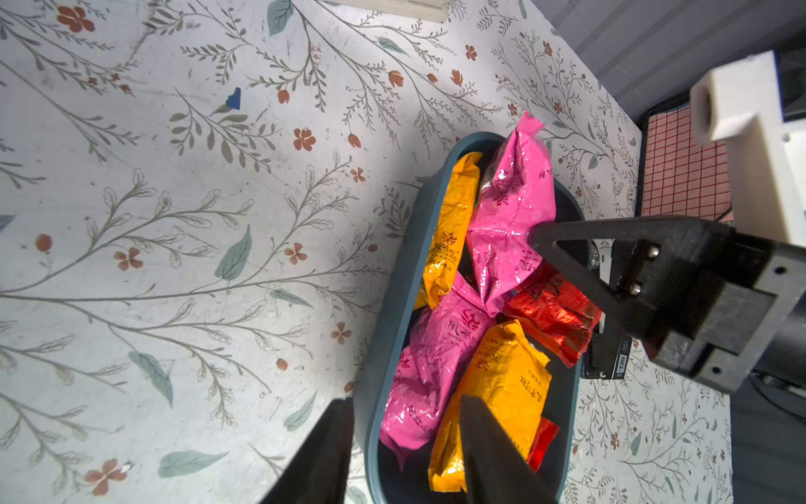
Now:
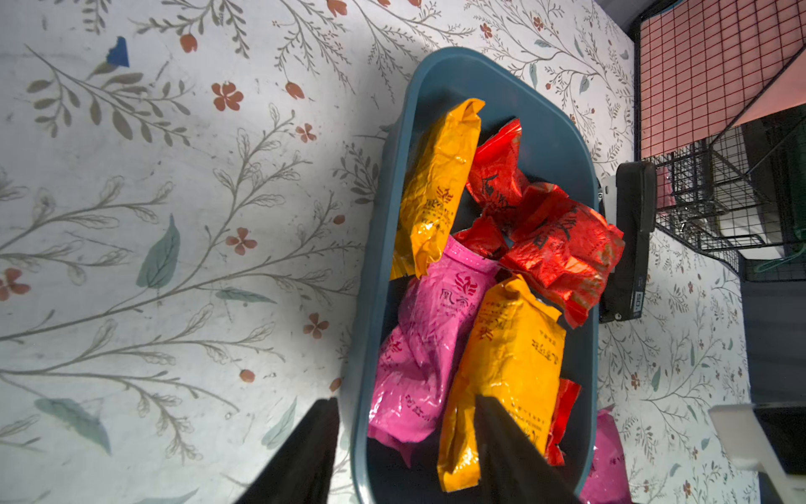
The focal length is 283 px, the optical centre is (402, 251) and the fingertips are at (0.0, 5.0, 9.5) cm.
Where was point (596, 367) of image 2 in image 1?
[574, 413]
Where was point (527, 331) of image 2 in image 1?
[517, 368]
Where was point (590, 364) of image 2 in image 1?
[569, 408]
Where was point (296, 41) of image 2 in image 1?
[361, 103]
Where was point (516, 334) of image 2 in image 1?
[508, 369]
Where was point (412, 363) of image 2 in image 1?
[417, 380]
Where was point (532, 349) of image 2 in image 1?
[520, 384]
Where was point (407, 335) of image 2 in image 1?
[416, 355]
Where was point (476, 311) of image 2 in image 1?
[477, 345]
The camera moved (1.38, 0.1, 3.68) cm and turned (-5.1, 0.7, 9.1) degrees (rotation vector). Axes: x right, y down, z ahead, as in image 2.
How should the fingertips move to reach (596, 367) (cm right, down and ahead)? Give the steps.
Same point in image 1: (574, 413)
Lens distortion: small, but non-square pixels can throw off triangulation
Depth ≈ 18.7 cm
Right of the camera ≈ 12.9 cm
Down from the camera ≈ 7.2 cm
Offset = (right, down, depth) - fingertips = (12.9, 7.2, 18.7) - (0.0, 5.0, 9.5) = (12.9, 2.2, 9.2) cm
Would closing now pinch that exact spot? no
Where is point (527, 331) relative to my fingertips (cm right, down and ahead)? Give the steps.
Same point in image 1: (517, 368)
Lens distortion: small, but non-square pixels can throw off triangulation
Depth ≈ 15.4 cm
Right of the camera ≈ 6.8 cm
Down from the camera ≈ 4.1 cm
Offset = (right, down, depth) - fingertips = (6.8, 4.1, 15.4) - (0.0, 5.0, 9.5) = (6.8, -0.9, 5.9) cm
Would closing now pinch that exact spot? no
